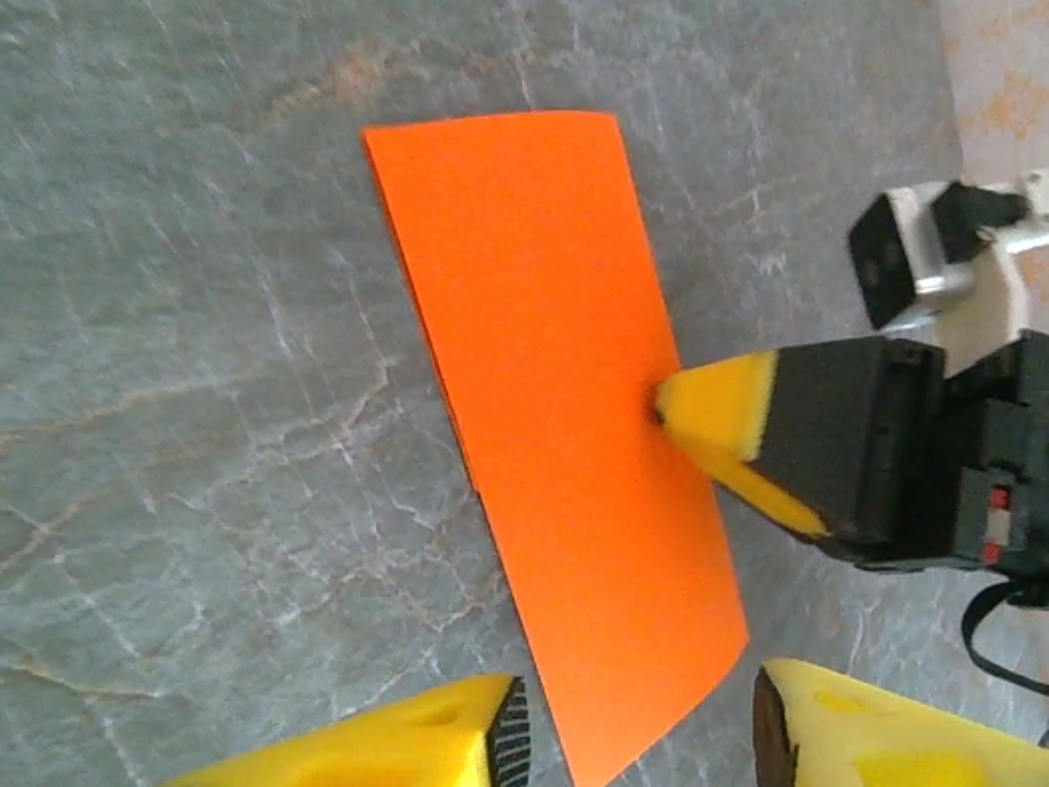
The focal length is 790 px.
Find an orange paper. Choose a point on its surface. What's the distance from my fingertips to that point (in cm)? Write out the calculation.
Where the fingertips would meet: at (640, 704), depth: about 9.4 cm
Orange paper: at (513, 211), depth: about 23.0 cm
Ahead = object depth - fingertip depth = 23.0 - 9.4 = 13.6 cm
Right of the fingertips: about -3.6 cm
Down from the fingertips: about -9.3 cm
Straight-line distance = sqrt(ahead^2 + right^2 + down^2) = sqrt(13.6^2 + (-3.6)^2 + (-9.3)^2) = 16.9 cm
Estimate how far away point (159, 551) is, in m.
0.147
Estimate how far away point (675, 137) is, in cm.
30.5
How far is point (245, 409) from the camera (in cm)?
16.3
